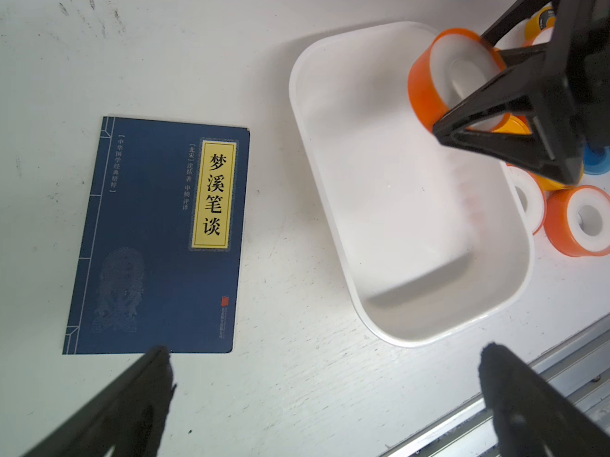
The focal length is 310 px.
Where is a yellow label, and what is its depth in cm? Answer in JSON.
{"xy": [213, 196], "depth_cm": 27.7}
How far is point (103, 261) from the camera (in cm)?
25.4
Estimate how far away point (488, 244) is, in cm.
29.3
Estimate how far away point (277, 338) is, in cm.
27.3
